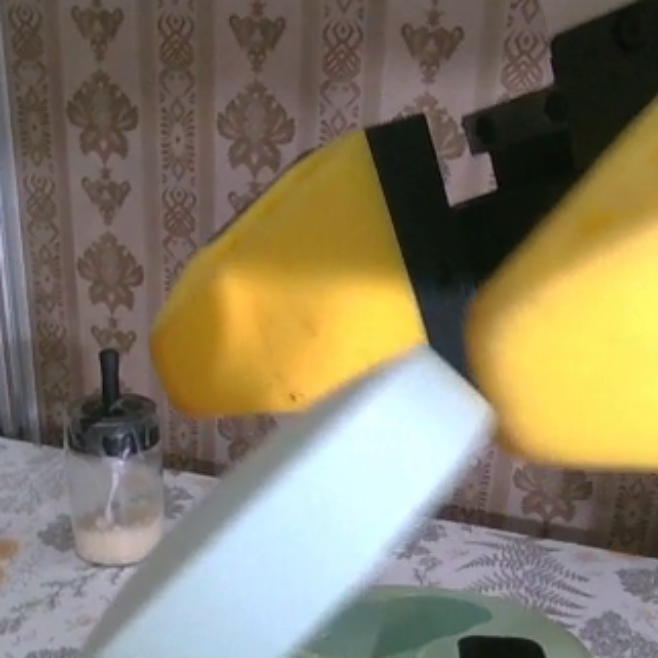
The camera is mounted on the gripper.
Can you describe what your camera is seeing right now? My yellow gripper fingers are around a pale, blurry, bar-like object above a table with a patterned cloth, with a green dish below and a small jar near a patterned wall.
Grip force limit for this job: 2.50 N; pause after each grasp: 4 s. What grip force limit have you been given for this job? 2.50 N
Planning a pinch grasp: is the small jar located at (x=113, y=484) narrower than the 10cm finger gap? yes
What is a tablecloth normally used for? Covering and protecting a table
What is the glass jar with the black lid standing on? It is standing on the table covered with a floral cloth.
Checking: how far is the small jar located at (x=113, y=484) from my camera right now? about 54cm
